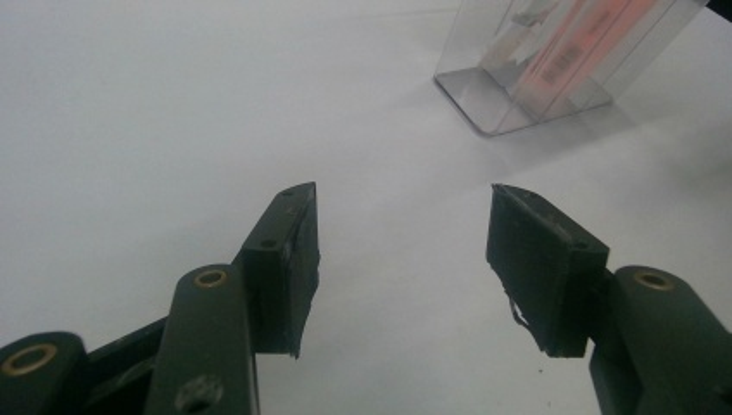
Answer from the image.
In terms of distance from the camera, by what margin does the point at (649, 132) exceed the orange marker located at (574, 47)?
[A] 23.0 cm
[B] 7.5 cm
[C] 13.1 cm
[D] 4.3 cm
[B] 7.5 cm
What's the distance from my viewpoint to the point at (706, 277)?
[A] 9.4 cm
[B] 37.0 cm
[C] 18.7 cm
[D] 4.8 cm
[C] 18.7 cm
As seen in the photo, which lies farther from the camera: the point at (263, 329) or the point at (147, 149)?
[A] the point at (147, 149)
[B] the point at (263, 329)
[A] the point at (147, 149)
